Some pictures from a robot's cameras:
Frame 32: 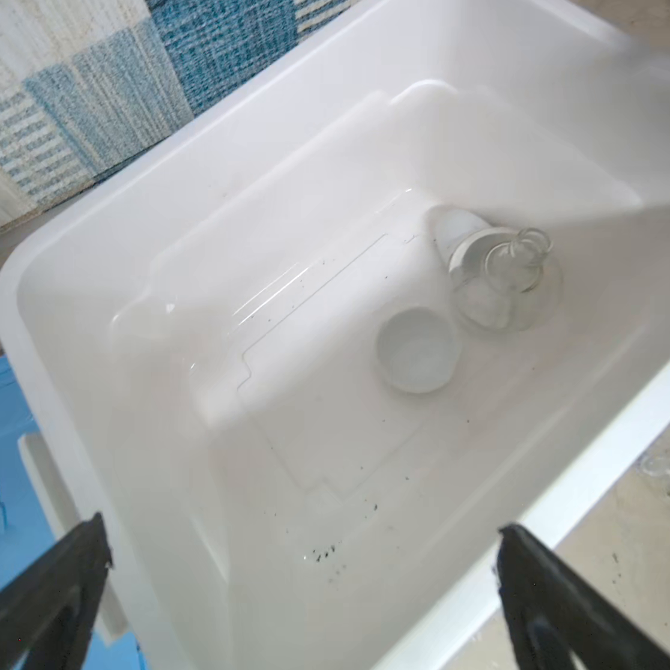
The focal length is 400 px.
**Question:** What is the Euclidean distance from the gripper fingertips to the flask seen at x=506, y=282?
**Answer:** 249 mm

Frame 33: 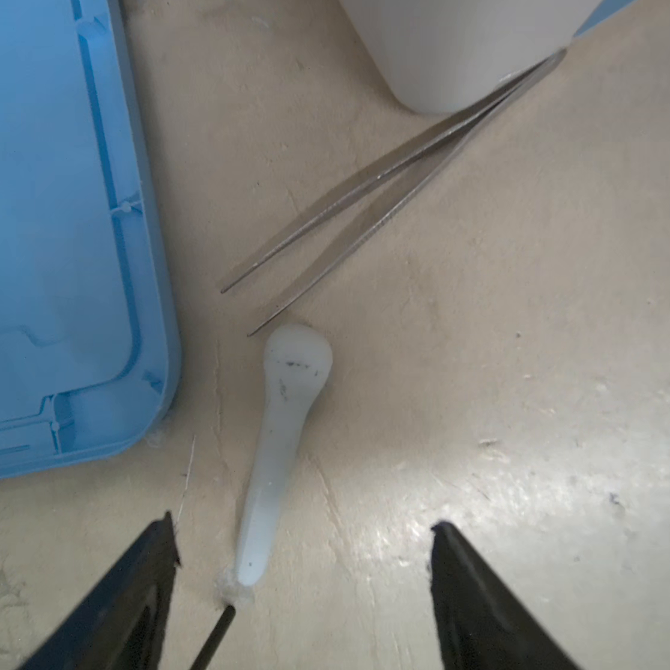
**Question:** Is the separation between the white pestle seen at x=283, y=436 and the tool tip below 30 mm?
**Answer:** no

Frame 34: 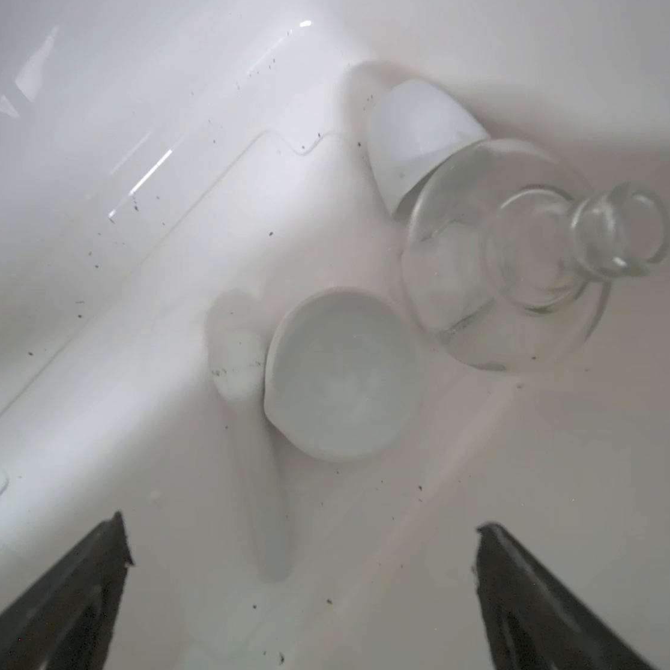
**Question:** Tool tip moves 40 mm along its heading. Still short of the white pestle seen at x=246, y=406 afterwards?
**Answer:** yes

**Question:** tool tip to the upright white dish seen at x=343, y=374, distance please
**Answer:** 73 mm

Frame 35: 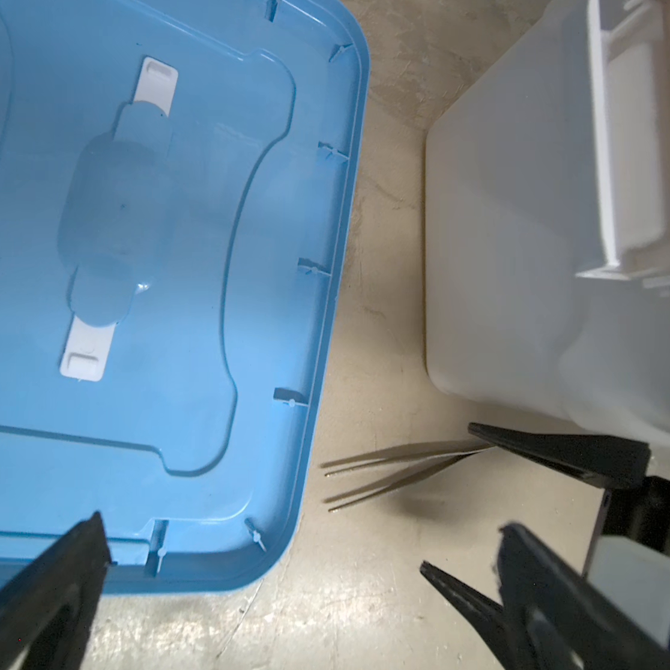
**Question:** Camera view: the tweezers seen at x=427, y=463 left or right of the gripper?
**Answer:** right

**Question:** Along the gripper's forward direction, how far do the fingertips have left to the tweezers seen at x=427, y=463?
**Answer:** 143 mm

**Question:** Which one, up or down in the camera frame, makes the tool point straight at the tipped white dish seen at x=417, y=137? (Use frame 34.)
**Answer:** up

